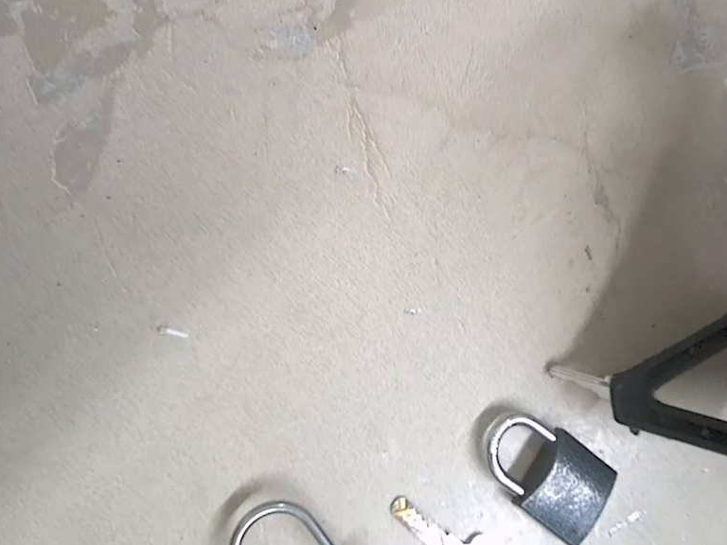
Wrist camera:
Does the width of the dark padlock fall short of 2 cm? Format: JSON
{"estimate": false}
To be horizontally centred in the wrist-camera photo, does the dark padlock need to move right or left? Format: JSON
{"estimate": "left"}
